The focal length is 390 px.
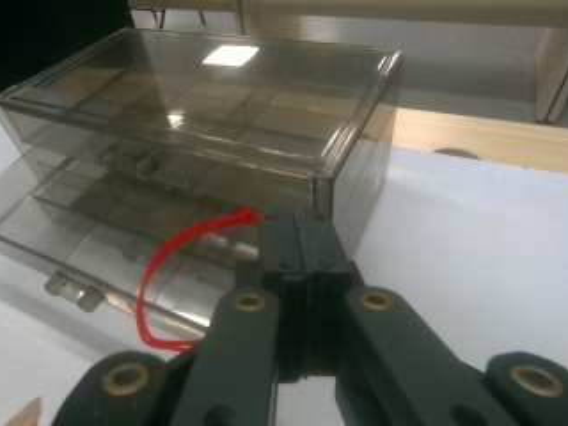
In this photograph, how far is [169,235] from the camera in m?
0.242

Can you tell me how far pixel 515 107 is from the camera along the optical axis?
1557 mm

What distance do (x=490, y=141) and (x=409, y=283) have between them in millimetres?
207

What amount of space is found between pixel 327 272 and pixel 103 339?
0.660 feet

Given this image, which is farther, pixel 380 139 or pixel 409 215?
pixel 409 215

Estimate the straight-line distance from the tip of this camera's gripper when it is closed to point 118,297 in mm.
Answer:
114

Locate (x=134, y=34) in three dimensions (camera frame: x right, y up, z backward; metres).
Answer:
(-0.120, 0.142, -0.299)

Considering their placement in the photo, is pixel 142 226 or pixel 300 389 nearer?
pixel 300 389

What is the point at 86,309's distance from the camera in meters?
0.189

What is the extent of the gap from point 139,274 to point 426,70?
185.9cm

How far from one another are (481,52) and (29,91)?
2.092 metres

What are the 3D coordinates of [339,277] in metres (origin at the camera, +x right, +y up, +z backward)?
(0.011, -0.013, -0.080)

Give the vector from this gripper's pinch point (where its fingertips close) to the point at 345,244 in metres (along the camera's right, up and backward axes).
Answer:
(0.033, -0.011, -0.109)

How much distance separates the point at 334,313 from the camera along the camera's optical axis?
0.266 feet

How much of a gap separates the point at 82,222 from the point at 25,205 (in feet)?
0.160

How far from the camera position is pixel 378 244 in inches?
10.53

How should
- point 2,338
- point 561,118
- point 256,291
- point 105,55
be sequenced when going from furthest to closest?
point 561,118 → point 105,55 → point 2,338 → point 256,291

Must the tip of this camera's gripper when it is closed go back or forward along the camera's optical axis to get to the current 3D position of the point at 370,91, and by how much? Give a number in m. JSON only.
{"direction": "forward", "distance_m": 0.094}

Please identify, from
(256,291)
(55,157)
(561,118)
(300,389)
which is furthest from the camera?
(561,118)

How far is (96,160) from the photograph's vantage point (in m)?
0.226

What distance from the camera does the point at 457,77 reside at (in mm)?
1750

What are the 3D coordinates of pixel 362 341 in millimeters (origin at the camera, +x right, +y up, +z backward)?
(13, -21, -64)

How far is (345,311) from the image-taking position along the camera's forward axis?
72mm

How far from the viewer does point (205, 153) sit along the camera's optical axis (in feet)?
0.596

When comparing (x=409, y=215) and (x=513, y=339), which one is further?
(x=409, y=215)

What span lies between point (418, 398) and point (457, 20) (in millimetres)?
1480

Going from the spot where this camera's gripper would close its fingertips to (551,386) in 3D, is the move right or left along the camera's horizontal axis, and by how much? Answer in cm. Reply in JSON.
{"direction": "right", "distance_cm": 3.7}
